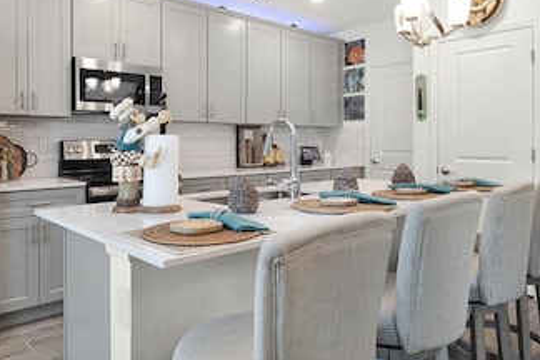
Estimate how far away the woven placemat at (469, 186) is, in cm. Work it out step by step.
Opposite edges: (444, 184), (501, 186)
True size: about 31.0 cm
Size in pixels = sqrt((501 - 444)^2 + (186 - 184)^2) = 57 px
Focal length: about 430 px
Depth = focal length * true size / size in pixels = 430 * 31.0 / 57 = 233.9 cm
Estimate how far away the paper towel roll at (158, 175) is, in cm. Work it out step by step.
Opposite edges: (161, 134), (159, 208)
True size: about 29.0 cm
Size in pixels = sqrt((161 - 159)^2 + (208 - 134)^2) = 74 px
Depth = focal length * true size / size in pixels = 430 * 29.0 / 74 = 168.5 cm
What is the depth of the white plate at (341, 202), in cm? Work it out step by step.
Opposite edges: (319, 201), (358, 201)
True size: about 16.7 cm
Size in pixels = 358 - 319 = 39 px
Depth = focal length * true size / size in pixels = 430 * 16.7 / 39 = 184.1 cm
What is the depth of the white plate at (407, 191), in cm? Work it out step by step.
Opposite edges: (393, 190), (426, 191)
True size: about 16.8 cm
Size in pixels = sqrt((426 - 393)^2 + (191 - 190)^2) = 33 px
Depth = focal length * true size / size in pixels = 430 * 16.8 / 33 = 218.9 cm
